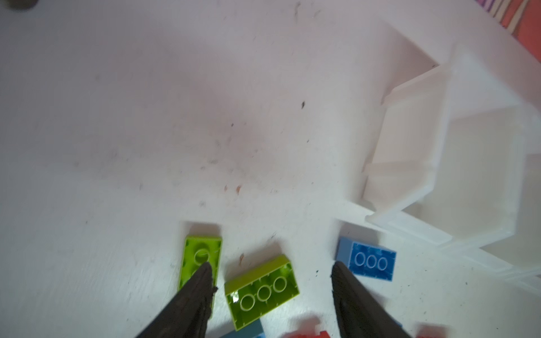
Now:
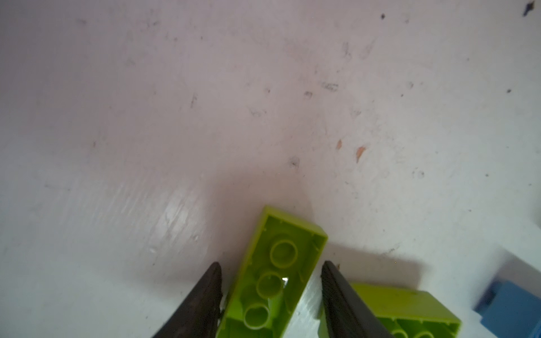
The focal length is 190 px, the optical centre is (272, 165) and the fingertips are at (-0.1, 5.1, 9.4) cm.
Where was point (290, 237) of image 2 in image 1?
[203, 247]
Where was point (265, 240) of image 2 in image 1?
[189, 253]
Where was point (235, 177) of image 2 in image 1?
[170, 220]
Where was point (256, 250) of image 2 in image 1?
[185, 259]
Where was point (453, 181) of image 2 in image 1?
[295, 191]
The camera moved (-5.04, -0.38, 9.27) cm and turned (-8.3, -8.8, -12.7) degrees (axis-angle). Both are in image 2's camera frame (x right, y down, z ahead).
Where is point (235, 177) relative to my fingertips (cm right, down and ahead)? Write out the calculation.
Match in image 1: (170, 220)
Lens distortion: small
With the camera's turn undone = (170, 220) rotated by (8.3, 8.8, 12.7) degrees = (201, 170)
Parallax in x = 201 - 235 = -34 px
Pixels from centre = 201 - 272 = -71 px
Depth = (focal length * move right - pixels from centre * move ahead) / parallax = (190 * (-5.04) - (-71) * 9.27) / (-34) = (-957.6 - (-658.17)) / (-34) = -299.43 / (-34) = 8.8 cm
Right of the camera = (x - centre x) * depth / focal length = (235 - 272) * 8.8 / 190 = -1.7 cm
Down from the camera = (y - centre y) * depth / focal length = (177 - 165) * 8.8 / 190 = 0.6 cm
From the fingertips = (right, down, depth) - fingertips = (-1.7, 0.6, 8.8) - (-0.1, 5.1, 9.4) = (-1.6, -4.5, -0.6) cm
Between the fingers? no
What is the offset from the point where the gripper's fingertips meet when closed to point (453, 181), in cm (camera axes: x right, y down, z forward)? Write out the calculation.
Match in image 1: (295, 191)
Lens distortion: small
With the camera's turn undone = (295, 191) rotated by (8.3, 8.8, 12.7) degrees = (321, 172)
Parallax in x = 321 - 453 = -132 px
Pixels from centre = 321 - 272 = 49 px
Depth = (focal length * move right - pixels from centre * move ahead) / parallax = (190 * (-5.04) - 49 * 9.27) / (-132) = (-957.6 - 454.23) / (-132) = -1411.83 / (-132) = 10.7 cm
Right of the camera = (x - centre x) * depth / focal length = (453 - 272) * 10.7 / 190 = 10.2 cm
Down from the camera = (y - centre y) * depth / focal length = (181 - 165) * 10.7 / 190 = 0.9 cm
From the fingertips = (right, down, depth) - fingertips = (10.2, 0.9, 10.7) - (-0.1, 5.1, 9.4) = (10.3, -4.2, 1.3) cm
Between the fingers? no
